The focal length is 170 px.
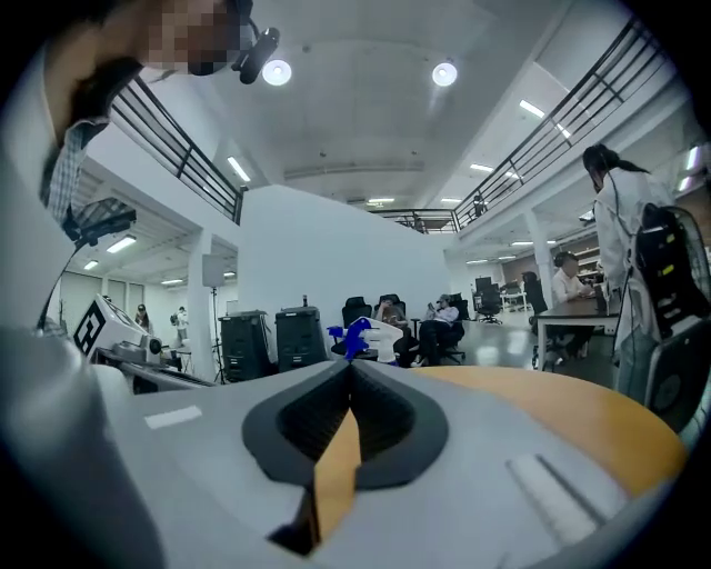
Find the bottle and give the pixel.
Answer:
(358, 337)

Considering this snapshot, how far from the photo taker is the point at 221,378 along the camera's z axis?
5.106ft

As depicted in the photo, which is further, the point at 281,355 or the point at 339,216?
the point at 339,216

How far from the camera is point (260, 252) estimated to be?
2.618 m

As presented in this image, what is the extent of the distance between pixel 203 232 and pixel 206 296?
95.8 cm

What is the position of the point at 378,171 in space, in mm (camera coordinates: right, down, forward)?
(932, -4399, 6023)

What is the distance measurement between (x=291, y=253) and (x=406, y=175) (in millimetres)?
6387

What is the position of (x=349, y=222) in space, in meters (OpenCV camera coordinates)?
(-0.106, -1.057, 2.960)

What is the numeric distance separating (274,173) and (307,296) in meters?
4.930

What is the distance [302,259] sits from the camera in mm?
2711

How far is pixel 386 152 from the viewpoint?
5.195m

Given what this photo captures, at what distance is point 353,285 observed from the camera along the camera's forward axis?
2775mm

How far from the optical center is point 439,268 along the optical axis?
125.10 inches

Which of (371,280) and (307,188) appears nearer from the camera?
(371,280)

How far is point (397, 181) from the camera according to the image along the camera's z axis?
263.08 inches

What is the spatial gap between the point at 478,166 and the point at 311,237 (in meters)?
6.727

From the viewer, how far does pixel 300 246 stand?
2747mm

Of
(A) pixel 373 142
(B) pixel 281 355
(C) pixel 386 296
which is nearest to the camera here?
(B) pixel 281 355
